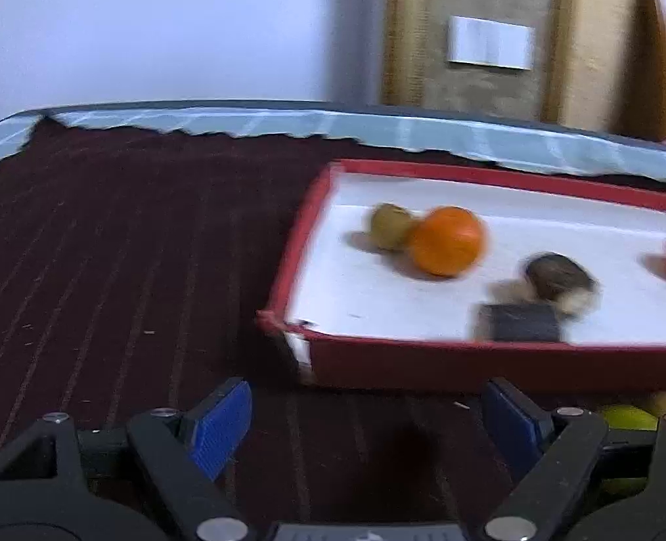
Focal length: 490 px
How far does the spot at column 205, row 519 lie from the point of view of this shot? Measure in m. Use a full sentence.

Along the camera's viewing axis, the spot at column 205, row 519 is 0.064 m out.

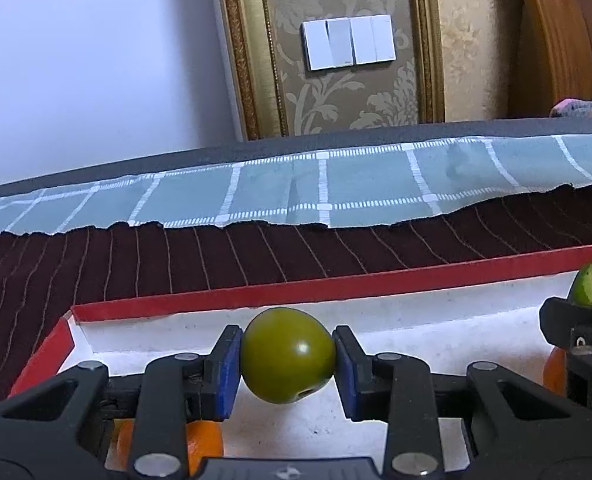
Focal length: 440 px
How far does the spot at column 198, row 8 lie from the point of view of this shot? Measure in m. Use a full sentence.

Along the camera's viewing axis, the spot at column 198, row 8 is 0.718 m out.

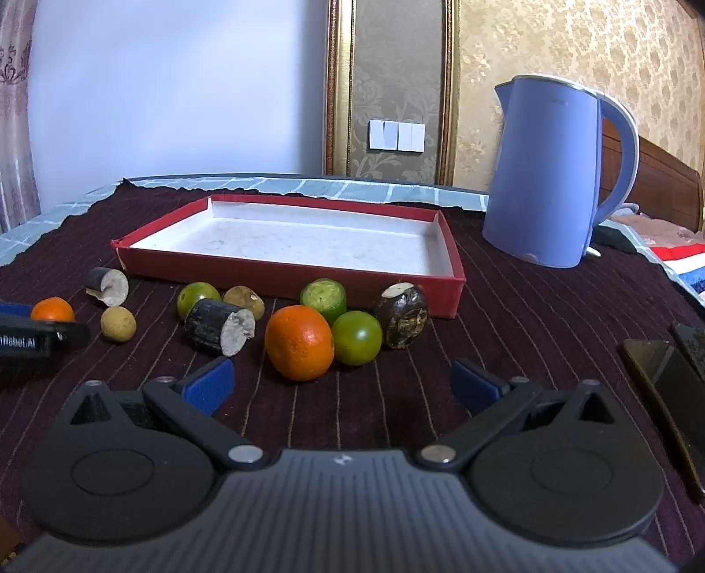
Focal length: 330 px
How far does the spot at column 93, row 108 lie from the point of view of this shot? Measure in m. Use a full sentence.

Along the camera's viewing axis, the spot at column 93, row 108 is 0.833 m out.

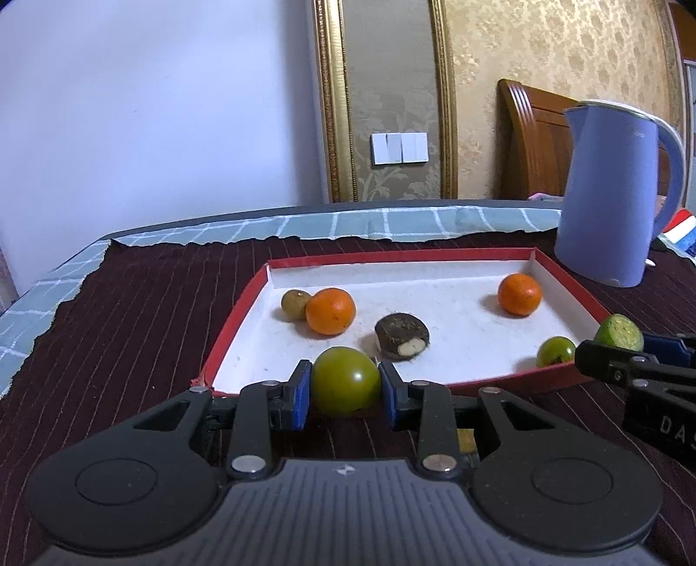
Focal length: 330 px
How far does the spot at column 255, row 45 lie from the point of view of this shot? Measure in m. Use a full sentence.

Along the camera's viewing axis, the spot at column 255, row 45 is 0.712 m out.

